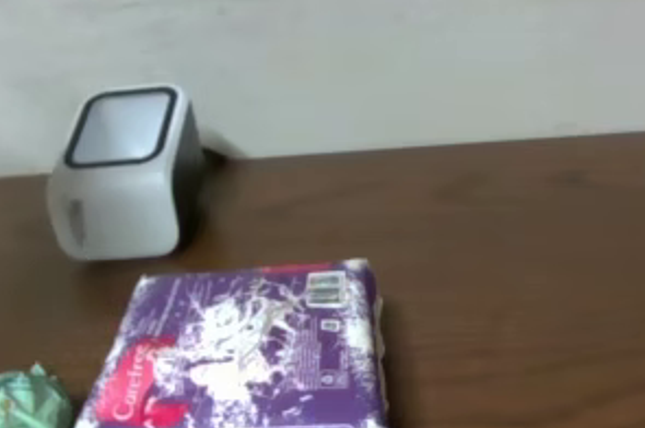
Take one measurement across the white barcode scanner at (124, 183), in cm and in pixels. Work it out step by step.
Real size ≈ 12.5 cm
Endpoints: (124, 90), (124, 256)
Size in the image = 256 - 90 = 166 px
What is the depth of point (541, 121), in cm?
58.6
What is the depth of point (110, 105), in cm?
51.8
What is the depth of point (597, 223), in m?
0.48
